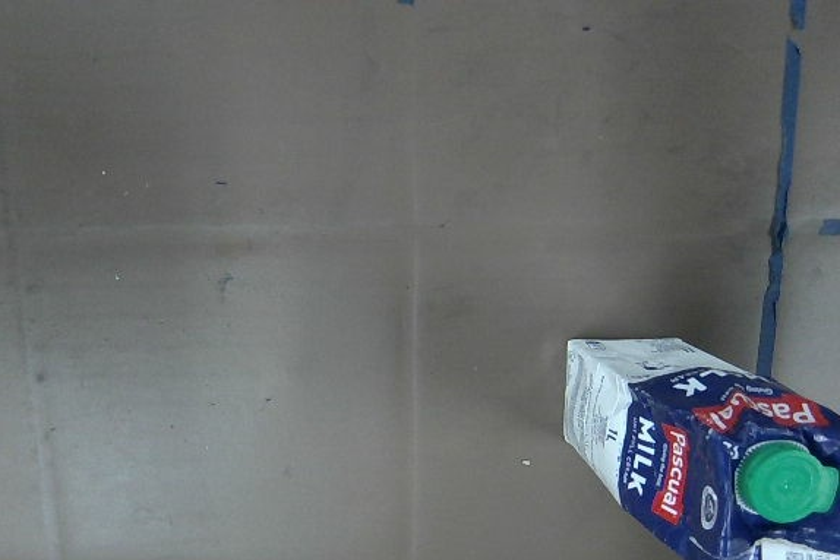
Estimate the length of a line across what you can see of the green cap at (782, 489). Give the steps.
Actual size ≈ 3.1 cm
Endpoints: (768, 518), (805, 448)
Size in pixels = √((805 − 768)² + (518 − 448)²) = 79 px
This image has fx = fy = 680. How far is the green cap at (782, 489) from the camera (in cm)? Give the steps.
Distance from the camera = focal length × actual size ÷ size in pixels = 680 × 3.1 ÷ 79 = 26.7 cm
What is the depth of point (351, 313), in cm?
43.8
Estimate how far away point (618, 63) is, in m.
0.409
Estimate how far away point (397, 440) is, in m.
0.455
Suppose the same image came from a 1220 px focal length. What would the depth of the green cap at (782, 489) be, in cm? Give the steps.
Distance from the camera = focal length × actual size ÷ size in pixels = 1220 × 3.1 ÷ 79 = 47.9 cm
